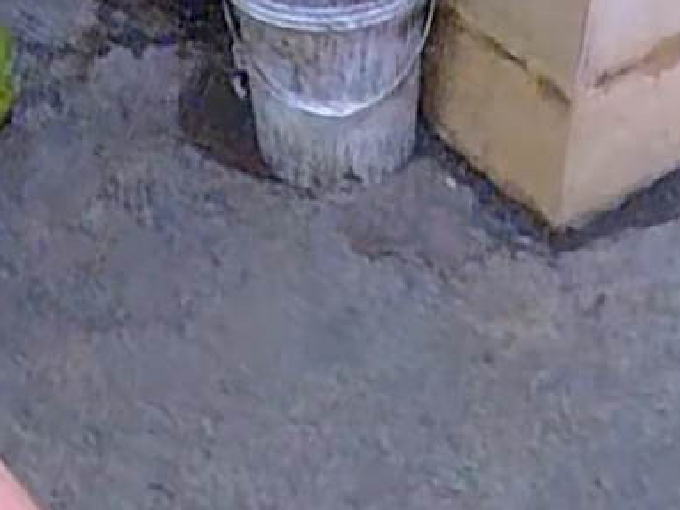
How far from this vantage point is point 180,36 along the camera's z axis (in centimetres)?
179.4

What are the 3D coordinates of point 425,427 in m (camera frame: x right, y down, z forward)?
(0.110, 0.223, 1.527)

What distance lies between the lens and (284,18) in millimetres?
1570

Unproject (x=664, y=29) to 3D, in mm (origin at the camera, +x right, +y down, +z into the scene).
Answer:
(482, -335, 1716)

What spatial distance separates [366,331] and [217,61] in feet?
1.535

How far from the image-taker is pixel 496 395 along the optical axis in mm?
1597

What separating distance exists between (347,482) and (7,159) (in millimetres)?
729

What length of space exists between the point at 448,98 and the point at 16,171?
66.2 centimetres

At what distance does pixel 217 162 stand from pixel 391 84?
0.322 metres

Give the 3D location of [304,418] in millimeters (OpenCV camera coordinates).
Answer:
(-47, 212, 1529)

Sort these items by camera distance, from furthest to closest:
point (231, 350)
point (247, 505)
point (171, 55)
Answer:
point (171, 55), point (231, 350), point (247, 505)

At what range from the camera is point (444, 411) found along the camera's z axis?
1.556 meters

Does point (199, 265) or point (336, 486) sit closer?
point (336, 486)

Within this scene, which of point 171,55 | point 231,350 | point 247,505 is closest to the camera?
point 247,505

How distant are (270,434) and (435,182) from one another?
47.7cm

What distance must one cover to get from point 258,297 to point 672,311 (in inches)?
23.02

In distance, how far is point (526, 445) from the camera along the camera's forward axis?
4.981ft

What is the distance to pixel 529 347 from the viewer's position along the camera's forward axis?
5.378 ft

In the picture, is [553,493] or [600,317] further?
[600,317]

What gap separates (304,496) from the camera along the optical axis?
1.453 meters

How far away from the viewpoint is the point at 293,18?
156.1cm

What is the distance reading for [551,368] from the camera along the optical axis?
5.303 ft
